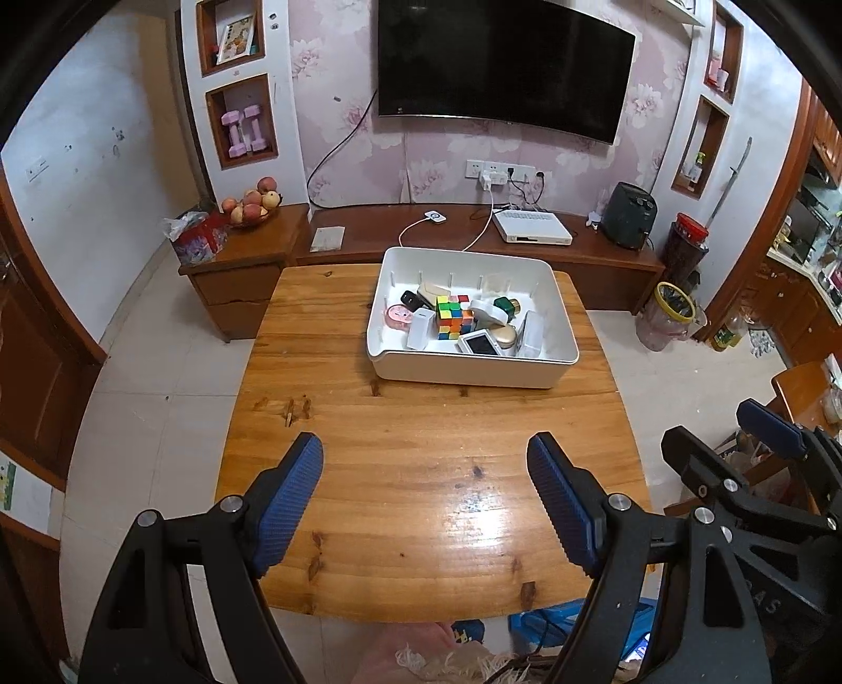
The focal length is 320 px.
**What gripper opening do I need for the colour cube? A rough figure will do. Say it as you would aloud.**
Two inches

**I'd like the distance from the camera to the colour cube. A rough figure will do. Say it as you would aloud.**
Twenty inches

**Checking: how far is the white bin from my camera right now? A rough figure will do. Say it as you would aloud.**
Twenty-four inches

